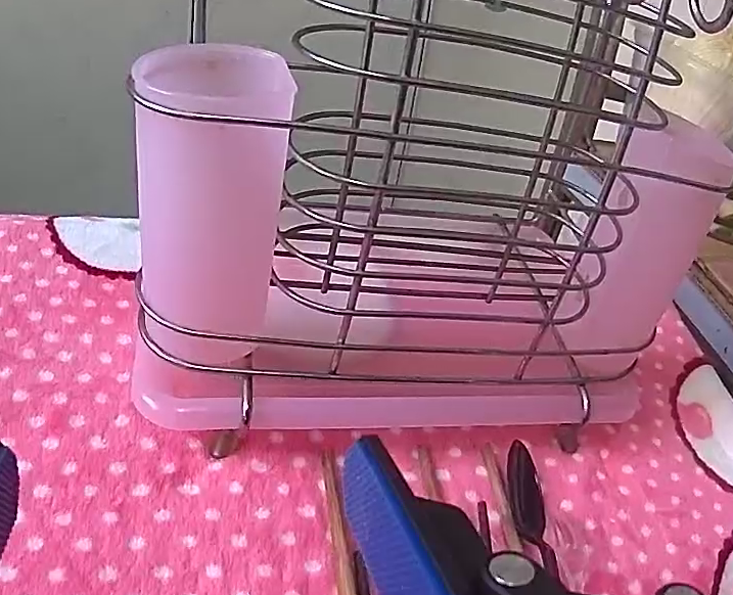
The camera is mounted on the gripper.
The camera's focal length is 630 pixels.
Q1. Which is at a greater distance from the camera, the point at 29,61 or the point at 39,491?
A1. The point at 29,61 is further.

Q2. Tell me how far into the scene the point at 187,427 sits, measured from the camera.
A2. I'd estimate 260 mm.

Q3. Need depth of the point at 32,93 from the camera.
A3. Maybe 868 mm.

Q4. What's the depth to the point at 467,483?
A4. About 301 mm.

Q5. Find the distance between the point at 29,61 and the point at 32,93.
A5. ~56 mm

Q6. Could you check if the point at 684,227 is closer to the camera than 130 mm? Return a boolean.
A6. false

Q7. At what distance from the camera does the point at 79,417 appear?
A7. Depth: 272 mm.

